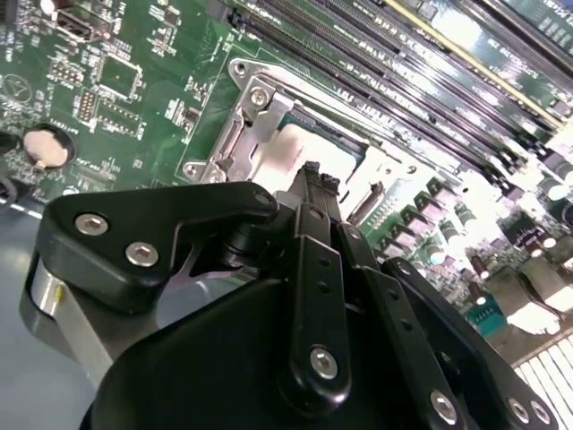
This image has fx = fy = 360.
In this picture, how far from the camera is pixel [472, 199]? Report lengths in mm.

~183 millimetres

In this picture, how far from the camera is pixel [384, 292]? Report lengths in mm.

~91 millimetres

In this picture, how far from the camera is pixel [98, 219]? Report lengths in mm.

~74 millimetres

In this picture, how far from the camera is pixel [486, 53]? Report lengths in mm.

~142 millimetres

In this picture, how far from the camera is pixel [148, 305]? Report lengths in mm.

~72 millimetres

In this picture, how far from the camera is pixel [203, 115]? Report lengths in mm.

~163 millimetres

